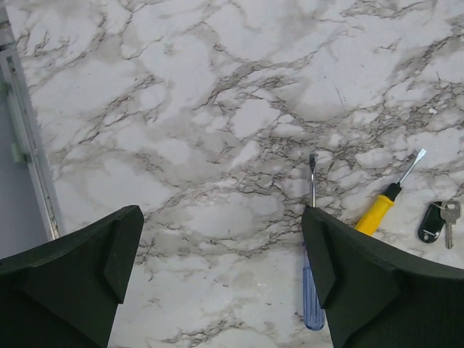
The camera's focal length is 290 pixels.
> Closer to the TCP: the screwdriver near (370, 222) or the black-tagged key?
The screwdriver.
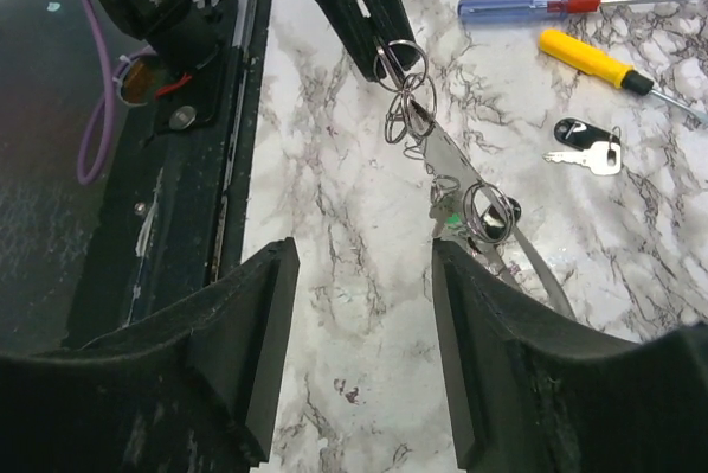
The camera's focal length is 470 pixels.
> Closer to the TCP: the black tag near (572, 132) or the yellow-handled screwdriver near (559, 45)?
The black tag.
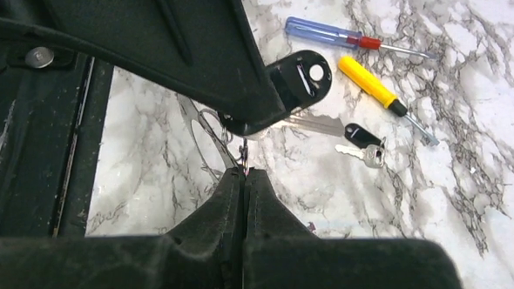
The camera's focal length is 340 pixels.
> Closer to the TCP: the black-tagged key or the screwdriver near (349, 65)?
The black-tagged key.
